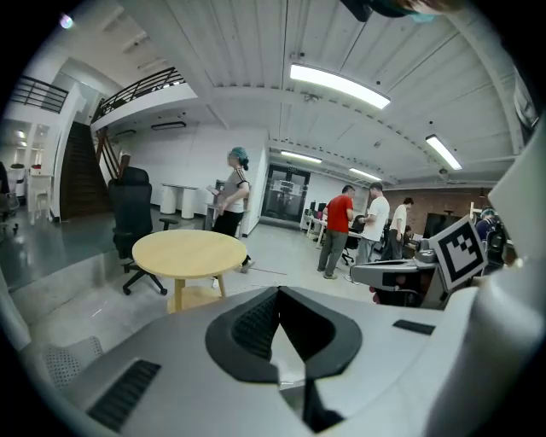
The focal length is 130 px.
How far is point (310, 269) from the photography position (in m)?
2.181

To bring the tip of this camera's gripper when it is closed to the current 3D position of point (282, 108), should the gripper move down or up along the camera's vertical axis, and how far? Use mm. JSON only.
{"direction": "up", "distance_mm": 2267}

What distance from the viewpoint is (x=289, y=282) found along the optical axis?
1685 mm

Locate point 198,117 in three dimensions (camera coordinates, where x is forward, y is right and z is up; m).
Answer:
(2.479, -1.982, 2.695)

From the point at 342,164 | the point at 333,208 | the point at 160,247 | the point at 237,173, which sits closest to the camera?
the point at 160,247

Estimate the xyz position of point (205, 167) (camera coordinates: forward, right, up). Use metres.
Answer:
(2.918, -1.797, 1.391)

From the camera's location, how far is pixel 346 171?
4.147 metres

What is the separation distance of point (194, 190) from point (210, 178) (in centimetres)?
52.9

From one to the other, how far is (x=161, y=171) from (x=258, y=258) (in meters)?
3.656

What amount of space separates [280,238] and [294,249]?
2.613 feet

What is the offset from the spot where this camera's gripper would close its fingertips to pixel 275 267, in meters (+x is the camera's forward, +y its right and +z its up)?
(1.912, -0.002, -0.684)

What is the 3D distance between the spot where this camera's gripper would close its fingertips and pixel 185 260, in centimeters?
52.6

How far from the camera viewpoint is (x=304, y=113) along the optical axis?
205.0 centimetres

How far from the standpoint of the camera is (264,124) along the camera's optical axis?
2.714m

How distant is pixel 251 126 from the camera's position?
281.6 cm

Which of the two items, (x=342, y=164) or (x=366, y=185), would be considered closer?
(x=342, y=164)

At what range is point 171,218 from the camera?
2.465 metres

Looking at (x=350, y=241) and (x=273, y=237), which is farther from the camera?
(x=273, y=237)

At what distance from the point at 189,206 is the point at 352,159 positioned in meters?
4.788

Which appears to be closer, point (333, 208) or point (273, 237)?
point (333, 208)

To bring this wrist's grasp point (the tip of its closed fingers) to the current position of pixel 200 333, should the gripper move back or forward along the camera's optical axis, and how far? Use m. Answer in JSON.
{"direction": "back", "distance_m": 0.058}

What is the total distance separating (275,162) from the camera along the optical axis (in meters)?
4.842

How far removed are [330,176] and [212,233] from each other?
16.759 feet

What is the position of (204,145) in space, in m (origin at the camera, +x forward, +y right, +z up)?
(2.830, -1.858, 2.001)

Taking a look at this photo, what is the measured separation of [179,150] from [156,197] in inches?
59.66

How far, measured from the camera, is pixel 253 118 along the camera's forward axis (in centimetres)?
249.4

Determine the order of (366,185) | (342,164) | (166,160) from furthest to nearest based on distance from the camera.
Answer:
1. (366,185)
2. (342,164)
3. (166,160)
